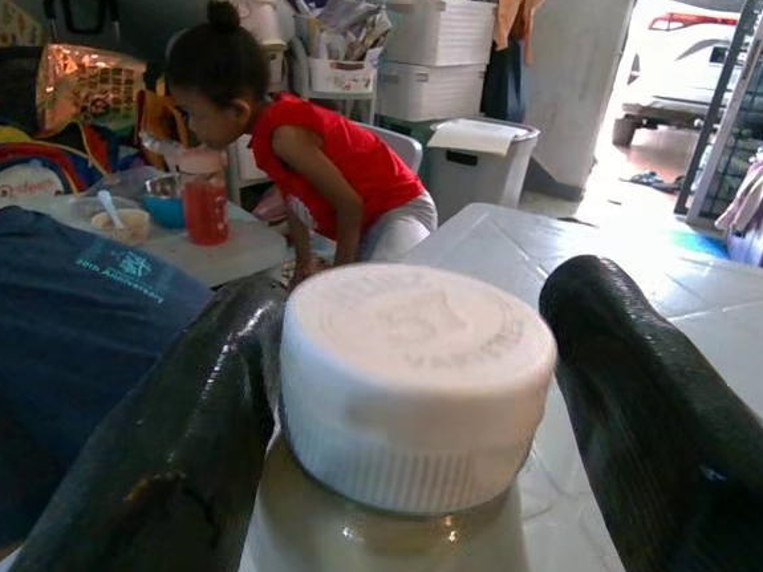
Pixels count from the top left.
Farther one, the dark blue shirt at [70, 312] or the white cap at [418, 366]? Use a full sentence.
Between the white cap at [418, 366] and the dark blue shirt at [70, 312], the one that lies farther from the camera is the dark blue shirt.

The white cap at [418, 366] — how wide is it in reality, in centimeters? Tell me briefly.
In reality, the white cap at [418, 366] is 3.4 cm wide.

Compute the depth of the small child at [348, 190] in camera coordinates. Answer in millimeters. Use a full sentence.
From where the picture was taken, the small child at [348, 190] is about 974 mm away.

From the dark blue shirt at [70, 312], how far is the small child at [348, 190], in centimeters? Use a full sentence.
The 3D distance between the dark blue shirt at [70, 312] and the small child at [348, 190] comes to 55.3 cm.

